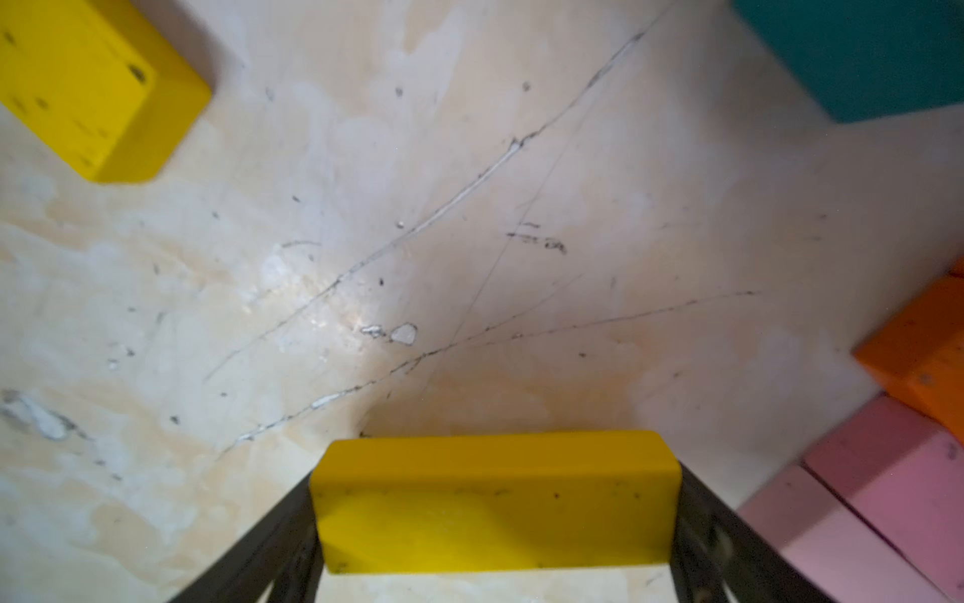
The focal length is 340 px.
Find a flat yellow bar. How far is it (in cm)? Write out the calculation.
Position in the image: (495, 521)
Endpoints: (315, 509), (677, 496)
Apparent span = sqrt((677 - 315)^2 + (509 - 496)^2) = 362 px
Real span: about 8.9 cm
Depth = focal length * real span / apparent span = 340 * 8.9 / 362 = 8.4 cm
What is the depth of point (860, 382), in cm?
9.9
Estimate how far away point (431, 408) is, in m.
0.103
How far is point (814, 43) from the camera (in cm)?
6.8
